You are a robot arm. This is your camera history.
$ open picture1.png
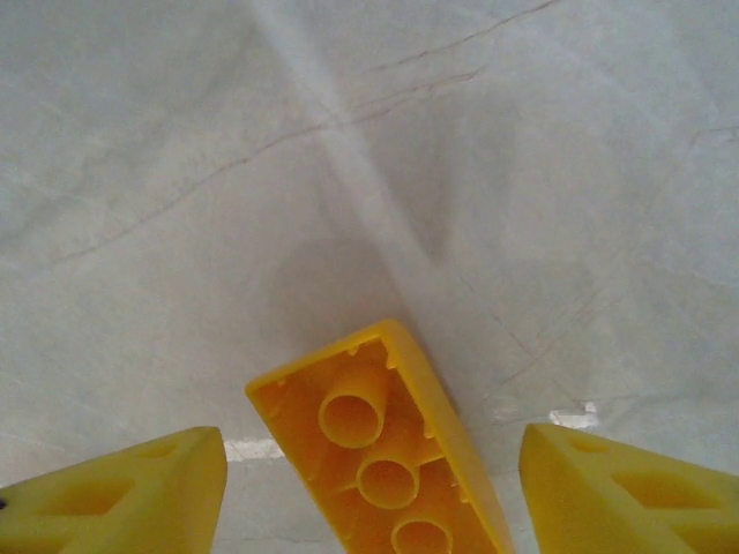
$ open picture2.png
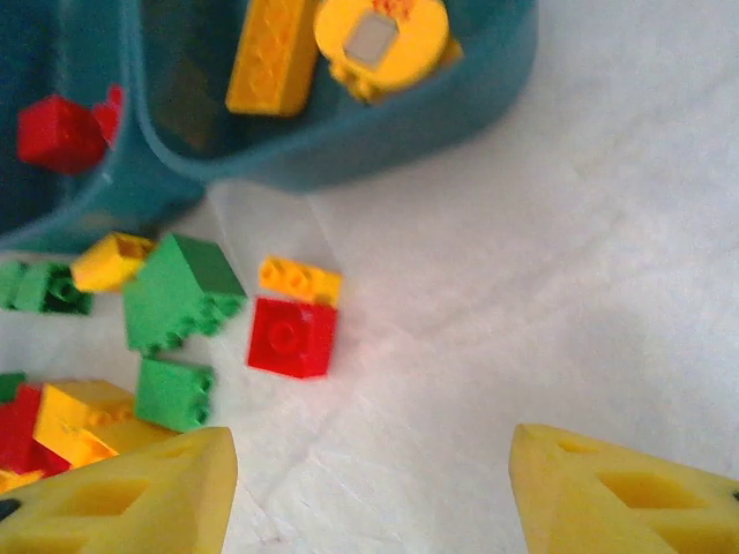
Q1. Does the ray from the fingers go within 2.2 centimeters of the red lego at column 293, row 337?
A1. no

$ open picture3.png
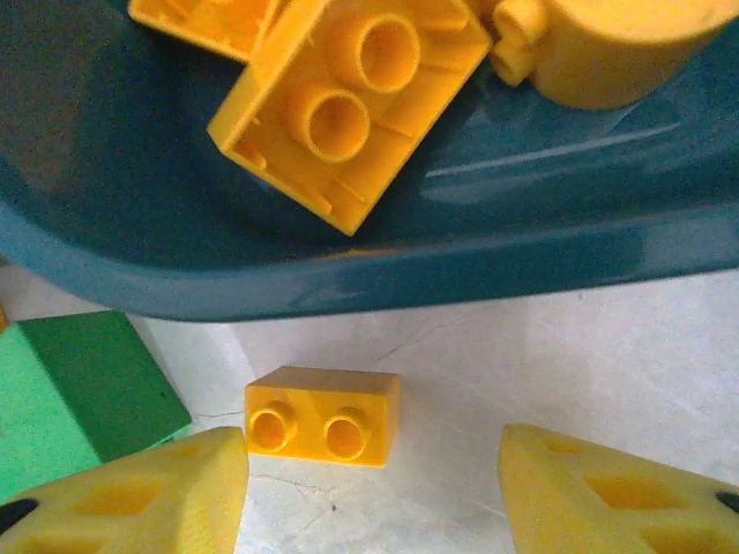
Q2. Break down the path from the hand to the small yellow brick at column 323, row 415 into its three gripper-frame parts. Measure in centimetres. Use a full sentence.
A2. For the jaws to reach the small yellow brick at column 323, row 415, they need to travel 1.0 centimeters to the left, 0.4 centimeters up and 0.5 centimeters forward.

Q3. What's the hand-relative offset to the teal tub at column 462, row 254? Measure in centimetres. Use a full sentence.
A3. Using the gripper's own axes, the move from the fingertips to the teal tub at column 462, row 254 is 0.8 centimeters to the right, 5.6 centimeters up and 2.8 centimeters back.

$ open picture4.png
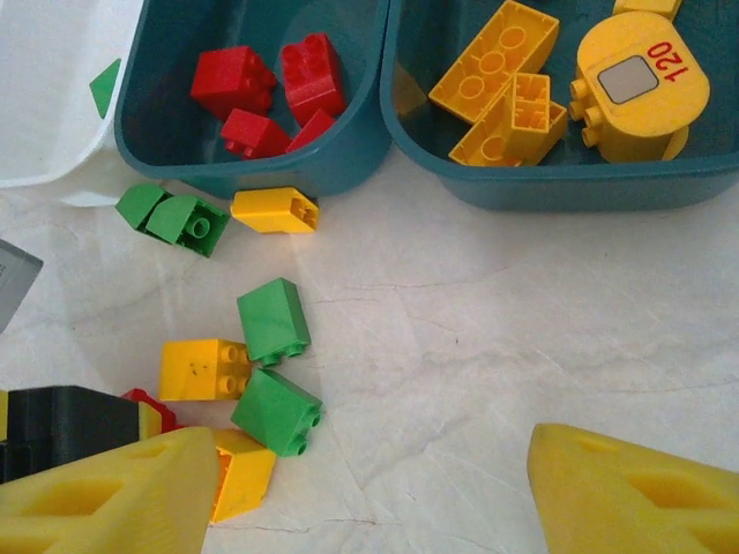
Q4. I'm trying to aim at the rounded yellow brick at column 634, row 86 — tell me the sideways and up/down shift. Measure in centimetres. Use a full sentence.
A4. Lining up the fingers on the rounded yellow brick at column 634, row 86 means moving them 11.1 centimeters to the right and 6.1 centimeters up.

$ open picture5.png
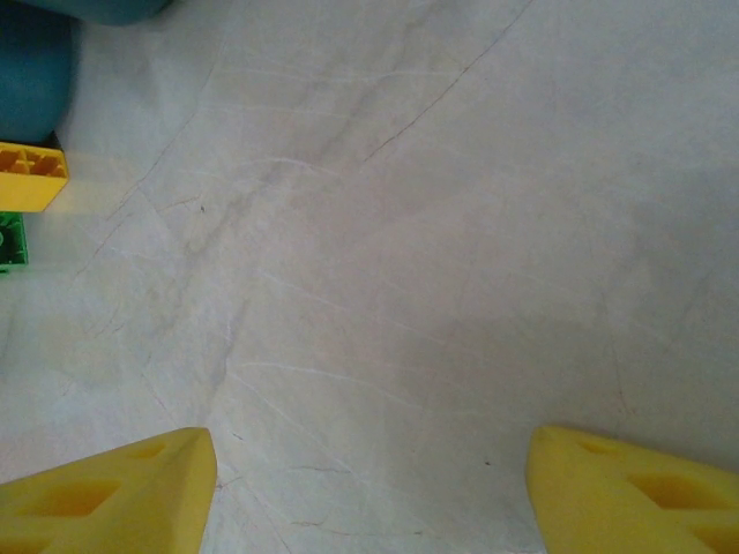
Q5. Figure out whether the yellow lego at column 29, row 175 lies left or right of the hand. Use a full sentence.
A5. The yellow lego at column 29, row 175 lies to the gripper's left.

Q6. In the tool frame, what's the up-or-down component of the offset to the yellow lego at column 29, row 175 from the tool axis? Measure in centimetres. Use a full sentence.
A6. The vertical component of the yellow lego at column 29, row 175's offset from the gripper axis, in the wrist image, is 2.6 centimeters up.

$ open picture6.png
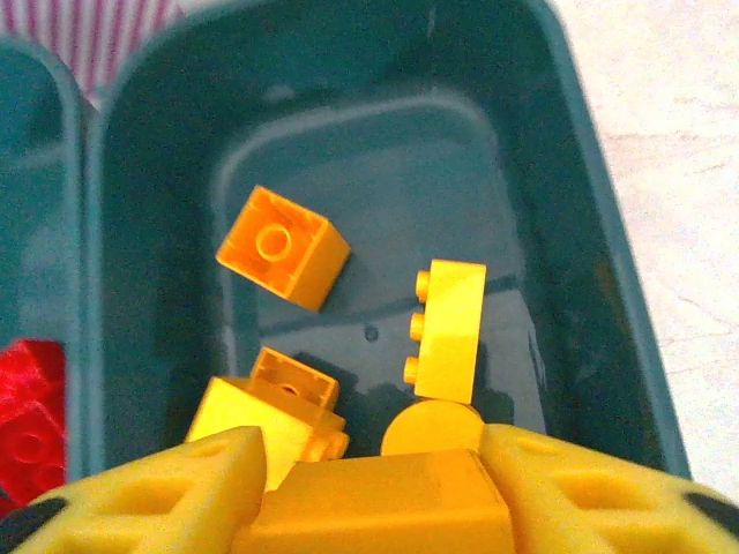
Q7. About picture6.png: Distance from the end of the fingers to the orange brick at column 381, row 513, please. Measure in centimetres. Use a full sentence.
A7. From the fingertips, the distance to the orange brick at column 381, row 513 comes to 2.3 centimeters.

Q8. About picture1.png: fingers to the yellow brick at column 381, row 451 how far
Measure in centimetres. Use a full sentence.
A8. The yellow brick at column 381, row 451 sits 0.6 centimeters from the gripper's fingertips.

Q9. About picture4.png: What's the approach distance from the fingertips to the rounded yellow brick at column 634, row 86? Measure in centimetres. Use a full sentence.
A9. Along the tool axis, the rounded yellow brick at column 634, row 86 sits beyond the tool tip by 13.8 centimeters.

